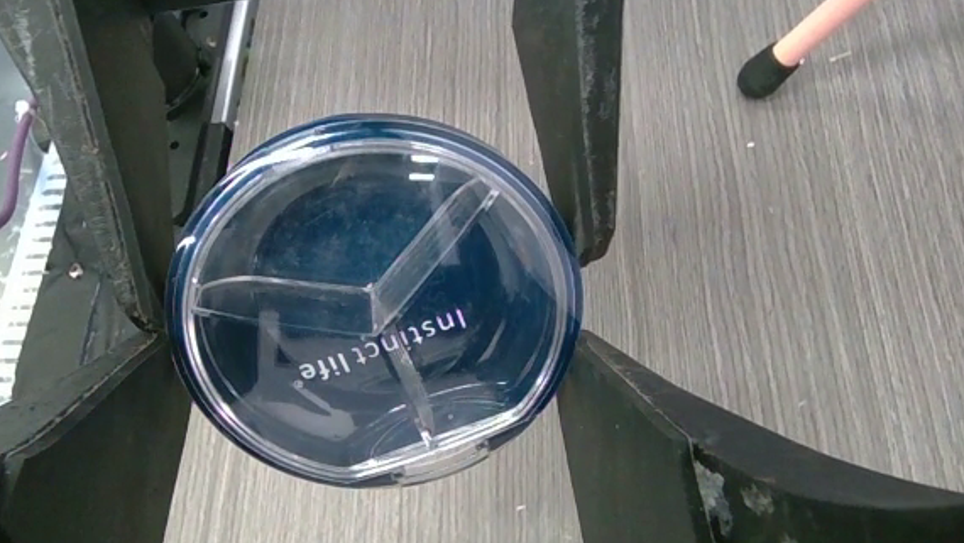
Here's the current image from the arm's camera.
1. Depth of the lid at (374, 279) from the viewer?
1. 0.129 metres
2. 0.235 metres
1. 0.129 metres
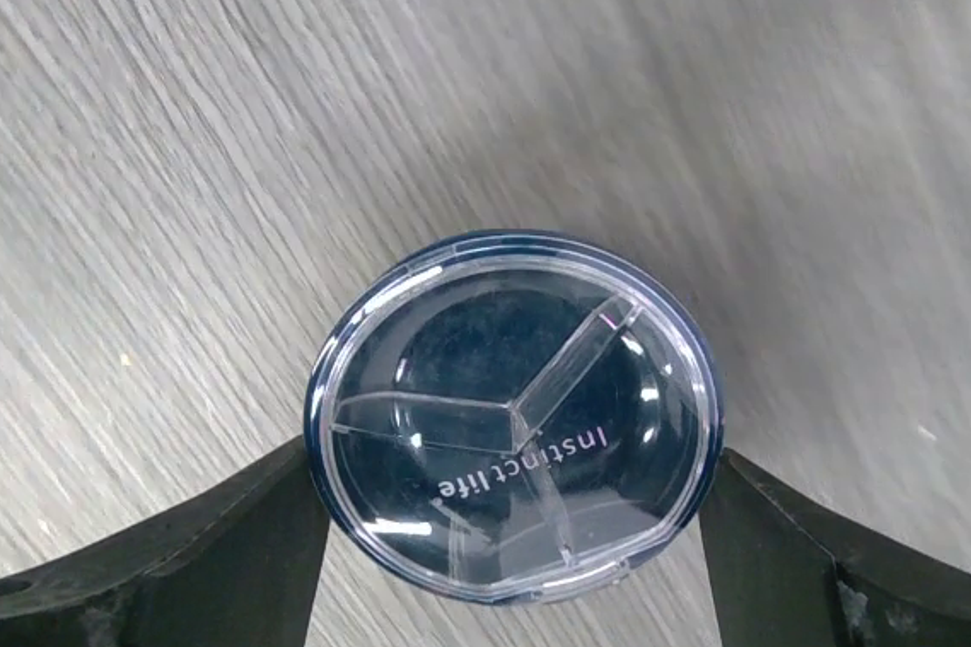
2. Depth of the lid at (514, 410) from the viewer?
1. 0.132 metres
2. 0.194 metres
1. 0.132 metres
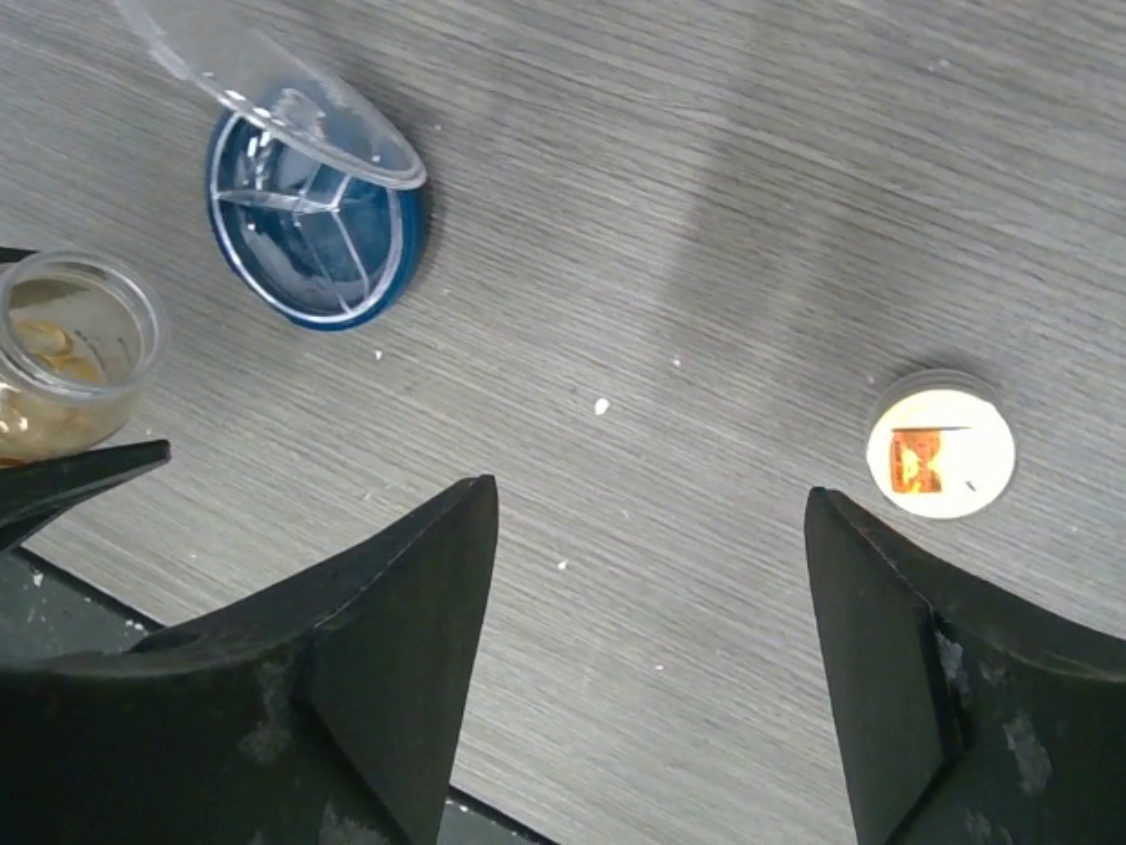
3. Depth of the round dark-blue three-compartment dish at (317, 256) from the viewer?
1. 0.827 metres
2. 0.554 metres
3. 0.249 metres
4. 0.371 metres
3. 0.249 metres
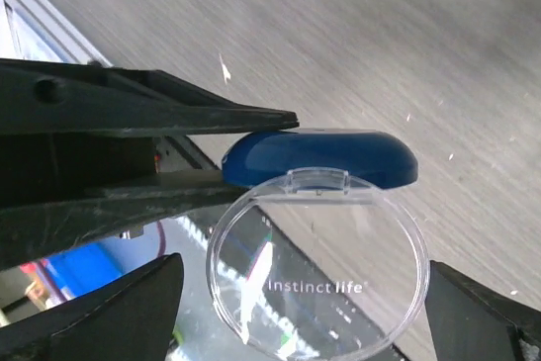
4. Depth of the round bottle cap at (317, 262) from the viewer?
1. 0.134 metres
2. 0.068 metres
1. 0.134 metres
